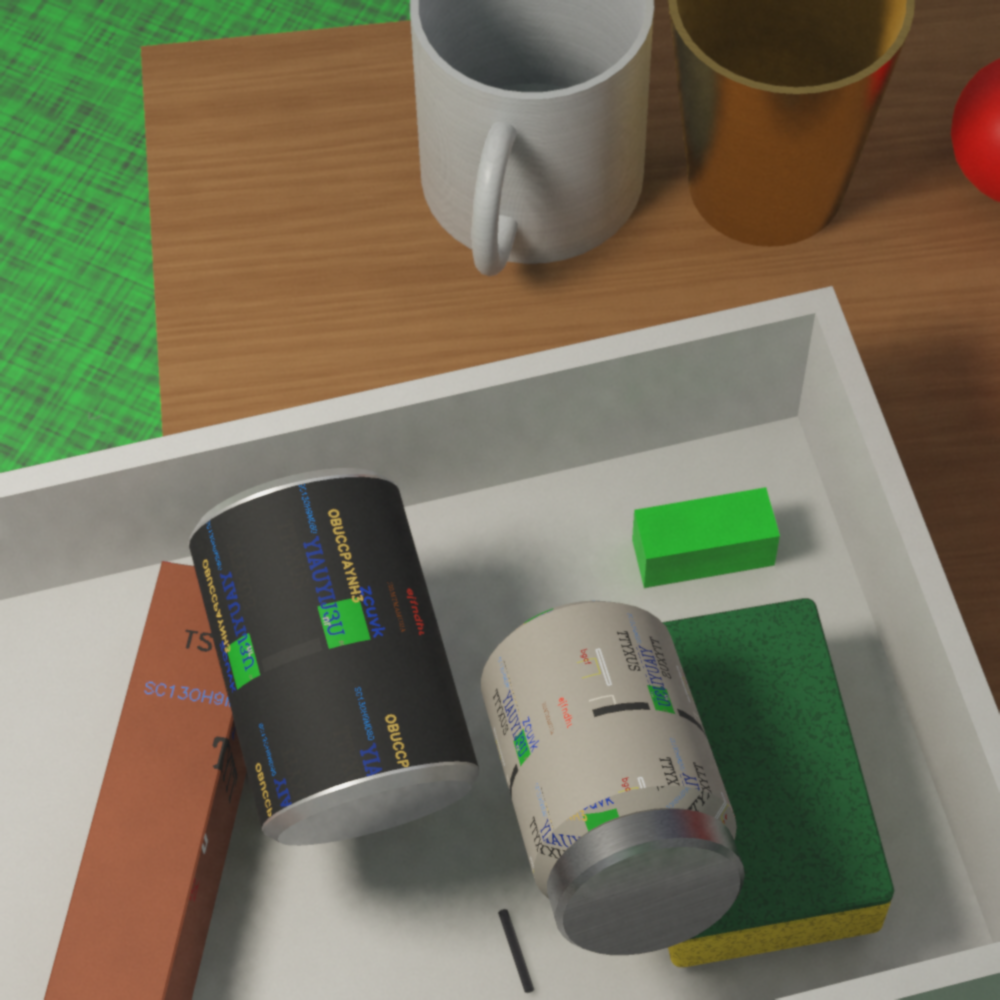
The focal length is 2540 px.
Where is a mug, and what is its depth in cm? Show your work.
Position in the image: (536, 139)
Edge pixels: (419, 138), (645, 138)
Apparent span = 645 - 419 = 226 px
Actual span ≈ 8.8 cm
Depth = focal length × actual span / apparent span = 2540 × 8.8 / 226 = 98.9 cm
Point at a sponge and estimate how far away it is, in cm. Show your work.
Position in the image: (783, 783)
Edge pixels: (726, 611), (786, 948)
Apparent span = √((786 - 726)² + (948 - 611)²) = 342 px
Actual span ≈ 11.9 cm
Depth = focal length × actual span / apparent span = 2540 × 11.9 / 342 = 88.4 cm
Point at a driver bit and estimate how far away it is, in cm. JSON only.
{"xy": [516, 951], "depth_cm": 87.3}
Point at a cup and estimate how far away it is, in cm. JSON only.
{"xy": [780, 135], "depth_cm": 94.4}
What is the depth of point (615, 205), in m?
1.01
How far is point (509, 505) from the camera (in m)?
0.96
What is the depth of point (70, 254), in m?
1.03
